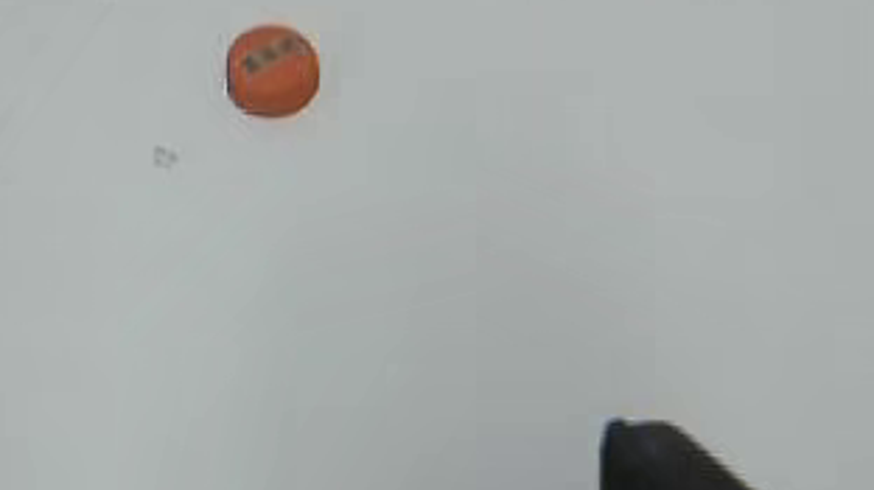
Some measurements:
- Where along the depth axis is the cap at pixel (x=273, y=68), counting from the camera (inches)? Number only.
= 16.3
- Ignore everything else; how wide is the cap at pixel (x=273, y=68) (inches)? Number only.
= 1.1
